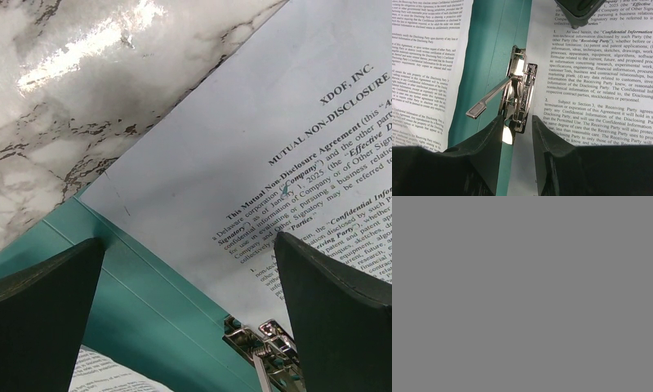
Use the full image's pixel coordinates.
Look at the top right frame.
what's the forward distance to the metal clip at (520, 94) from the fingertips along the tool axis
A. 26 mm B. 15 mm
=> A
